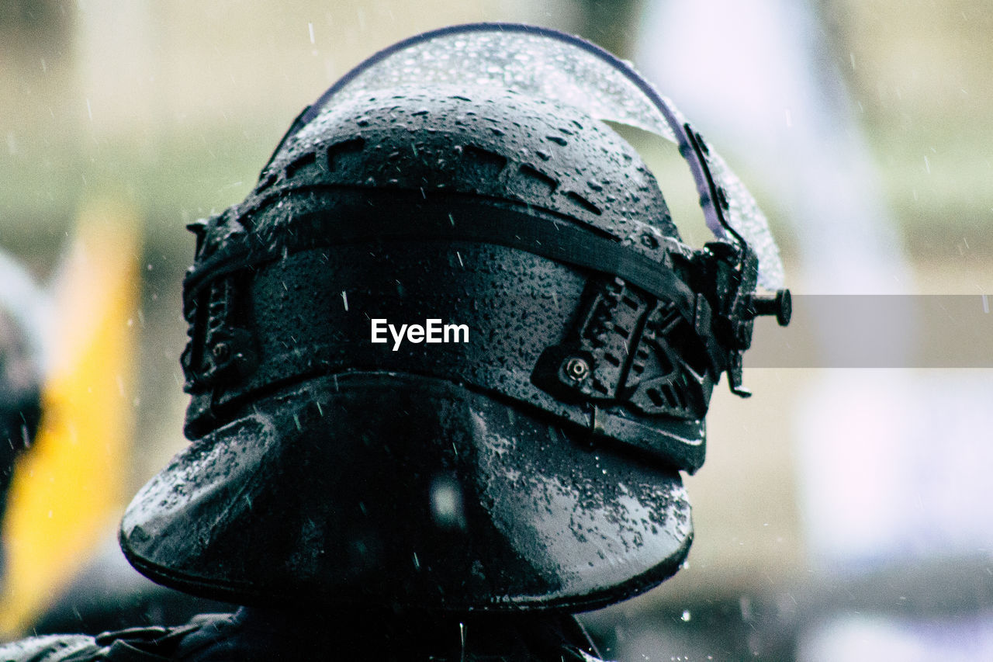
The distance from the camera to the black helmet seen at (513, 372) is twenty-three inches.
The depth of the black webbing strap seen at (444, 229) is twenty-three inches.
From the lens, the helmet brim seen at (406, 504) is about twenty-one inches away.
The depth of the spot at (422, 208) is twenty-three inches.
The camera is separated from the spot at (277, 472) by twenty-two inches.
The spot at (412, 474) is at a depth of twenty-one inches.
